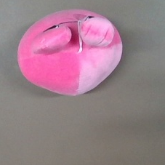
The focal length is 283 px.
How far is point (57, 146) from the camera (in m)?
0.61
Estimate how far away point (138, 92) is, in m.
0.58
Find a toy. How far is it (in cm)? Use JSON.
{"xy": [70, 51], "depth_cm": 42.9}
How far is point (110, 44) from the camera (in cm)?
45.6
